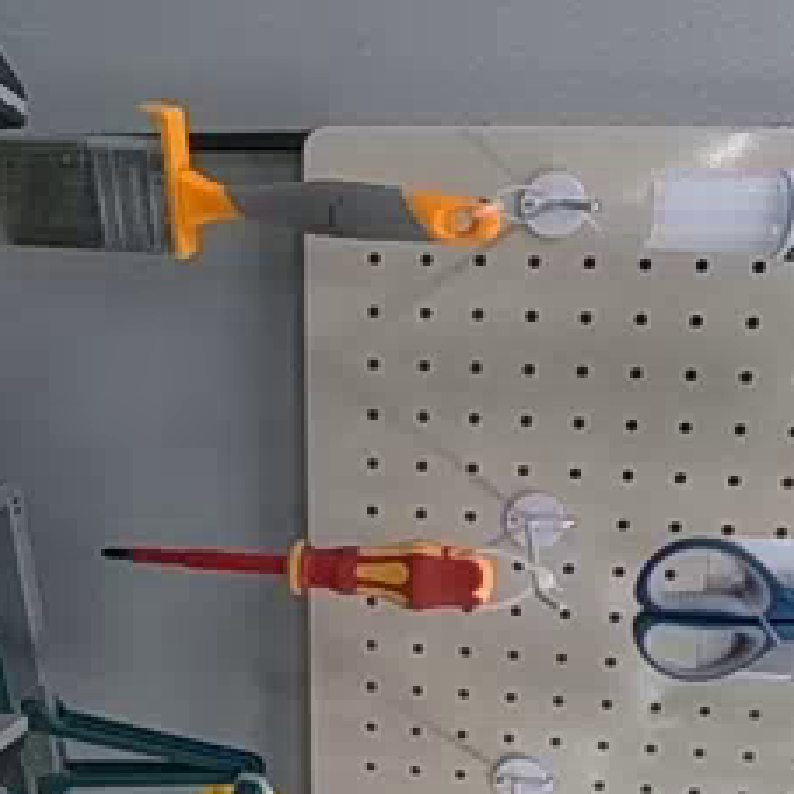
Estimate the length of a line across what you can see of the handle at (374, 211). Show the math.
Real span ≈ 11.9 cm
Endpoints: (228, 197), (502, 225)
Span in the image = √((502 − 228)² + (225 − 197)²) = 275 px
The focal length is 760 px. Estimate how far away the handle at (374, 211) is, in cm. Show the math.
Depth = focal length × real span ÷ span in the image = 760 × 11.9 ÷ 275 = 32.9 cm
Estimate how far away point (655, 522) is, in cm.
42.8
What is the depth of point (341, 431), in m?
0.44
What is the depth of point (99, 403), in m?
0.48
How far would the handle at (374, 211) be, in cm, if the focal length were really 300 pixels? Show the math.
Depth = focal length × real span ÷ span in the image = 300 × 11.9 ÷ 275 = 13.0 cm
